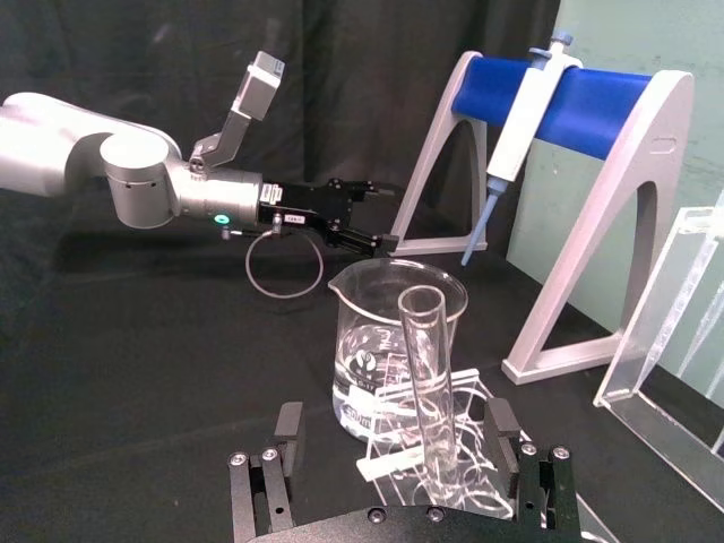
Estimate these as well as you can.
farther item, the spot at <572, 177> vs the spot at <266, 43> ... The spot at <572, 177>.
the spot at <344, 137> z-depth ... 35.6 inches.
depth of the spot at <617, 287> ... 33.2 inches.
viewer distance to the spot at <282, 316> ... 18.9 inches.
measured depth of the spot at <586, 258> ... 14.5 inches.
the spot at <691, 22> depth from viewpoint ... 25.8 inches.
